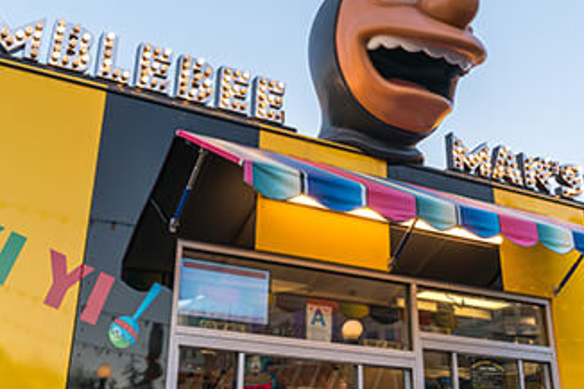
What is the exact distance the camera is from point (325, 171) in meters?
4.50

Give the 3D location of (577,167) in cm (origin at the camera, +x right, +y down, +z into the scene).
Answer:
(353, -36, 785)

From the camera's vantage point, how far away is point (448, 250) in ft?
20.5

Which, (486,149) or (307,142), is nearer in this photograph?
(307,142)

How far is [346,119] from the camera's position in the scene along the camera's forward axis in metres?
6.21

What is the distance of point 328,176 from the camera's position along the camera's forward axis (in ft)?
14.2

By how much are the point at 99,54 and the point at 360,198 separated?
2.56 m

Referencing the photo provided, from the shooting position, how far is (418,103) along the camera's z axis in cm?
607

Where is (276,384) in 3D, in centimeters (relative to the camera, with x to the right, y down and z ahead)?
(-11, 148, 526)

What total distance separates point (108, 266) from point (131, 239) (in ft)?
0.86

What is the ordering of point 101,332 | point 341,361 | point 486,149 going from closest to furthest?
point 101,332, point 341,361, point 486,149

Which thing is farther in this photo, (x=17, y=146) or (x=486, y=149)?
(x=486, y=149)

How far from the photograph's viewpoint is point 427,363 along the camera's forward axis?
5.92m

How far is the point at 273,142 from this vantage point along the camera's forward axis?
572 centimetres

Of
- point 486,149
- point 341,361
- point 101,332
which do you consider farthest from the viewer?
point 486,149

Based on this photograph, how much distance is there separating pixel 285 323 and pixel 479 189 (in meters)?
2.65

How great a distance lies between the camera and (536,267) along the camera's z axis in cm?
667

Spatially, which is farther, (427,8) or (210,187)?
(427,8)

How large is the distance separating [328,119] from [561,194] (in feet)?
10.9

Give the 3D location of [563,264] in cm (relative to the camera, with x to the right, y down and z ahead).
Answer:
(286, 71, 679)

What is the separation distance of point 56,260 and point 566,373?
16.2 feet

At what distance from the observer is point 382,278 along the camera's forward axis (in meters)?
5.91

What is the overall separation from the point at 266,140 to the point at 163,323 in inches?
71.4
